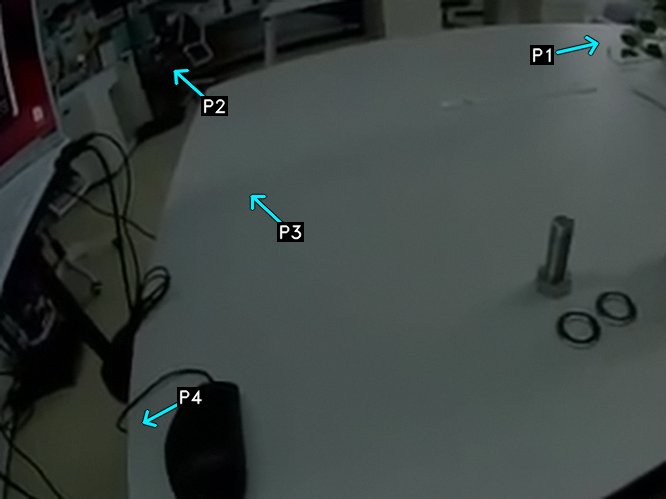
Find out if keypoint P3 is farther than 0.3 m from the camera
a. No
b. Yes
b
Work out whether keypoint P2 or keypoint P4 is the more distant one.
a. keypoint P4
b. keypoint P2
b
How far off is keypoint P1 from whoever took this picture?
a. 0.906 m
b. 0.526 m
a
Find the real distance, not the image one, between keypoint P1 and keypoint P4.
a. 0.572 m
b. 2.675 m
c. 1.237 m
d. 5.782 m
c
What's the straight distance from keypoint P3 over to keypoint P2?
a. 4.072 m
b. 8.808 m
a
